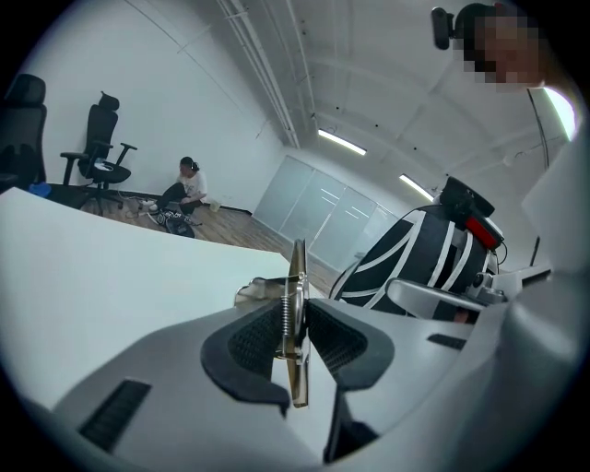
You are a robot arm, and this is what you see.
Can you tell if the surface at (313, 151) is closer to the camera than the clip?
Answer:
no
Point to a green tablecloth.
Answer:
not visible
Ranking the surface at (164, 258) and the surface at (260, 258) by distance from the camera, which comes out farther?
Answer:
surface at (260, 258)
